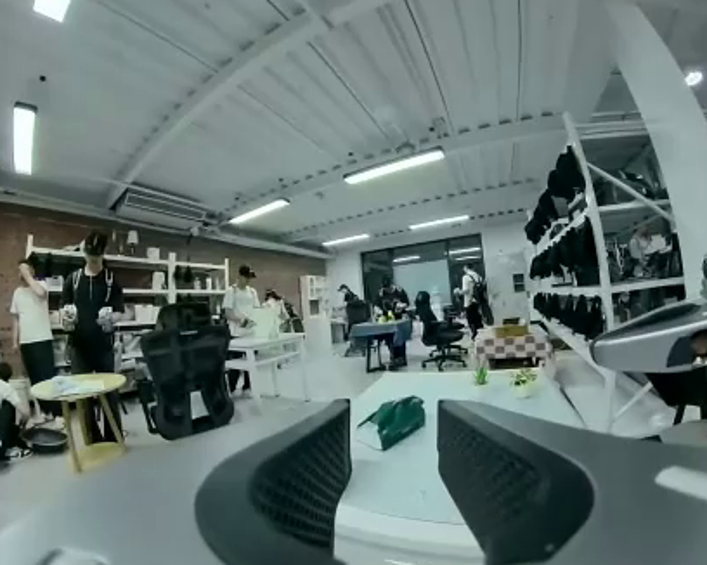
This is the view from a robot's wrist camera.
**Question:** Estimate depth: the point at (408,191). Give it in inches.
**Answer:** around 157.5 inches

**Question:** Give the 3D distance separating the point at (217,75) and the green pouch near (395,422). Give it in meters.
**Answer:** around 2.403 meters

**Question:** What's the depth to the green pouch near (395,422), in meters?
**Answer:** around 0.533 meters

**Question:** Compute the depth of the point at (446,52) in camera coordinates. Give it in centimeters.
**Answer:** around 149.0 centimeters

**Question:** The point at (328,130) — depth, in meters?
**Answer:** around 2.488 meters

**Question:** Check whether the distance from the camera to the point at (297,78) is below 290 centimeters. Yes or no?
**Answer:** yes

